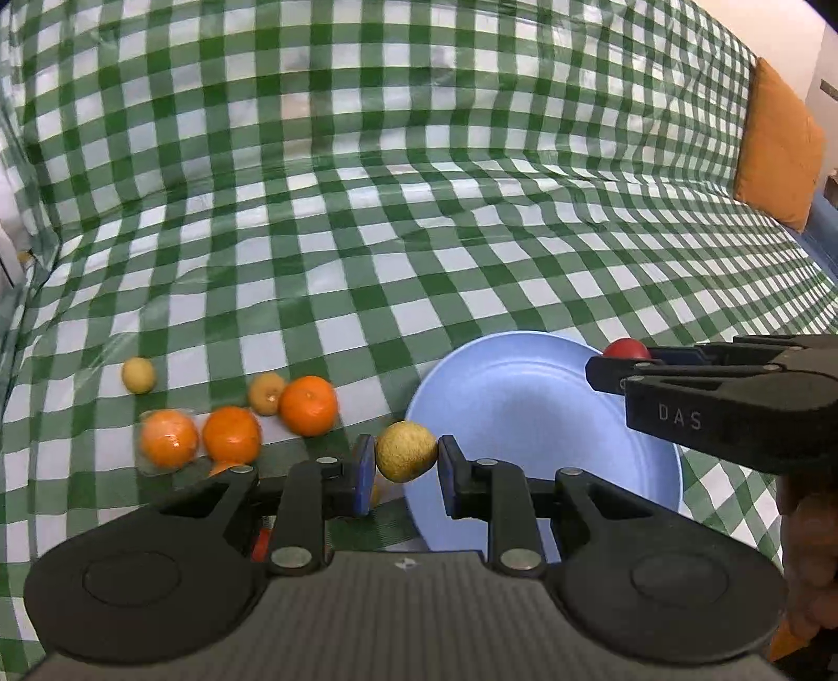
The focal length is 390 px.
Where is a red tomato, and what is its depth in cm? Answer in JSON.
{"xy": [624, 346], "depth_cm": 19.2}
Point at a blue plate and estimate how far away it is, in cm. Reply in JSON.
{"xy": [513, 396], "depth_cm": 26.6}
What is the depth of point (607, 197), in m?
0.472
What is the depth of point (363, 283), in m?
0.322
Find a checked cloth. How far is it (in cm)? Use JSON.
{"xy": [339, 190], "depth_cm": 39.8}
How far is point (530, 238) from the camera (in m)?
0.392
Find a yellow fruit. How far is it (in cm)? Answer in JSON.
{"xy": [406, 448], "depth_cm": 14.1}
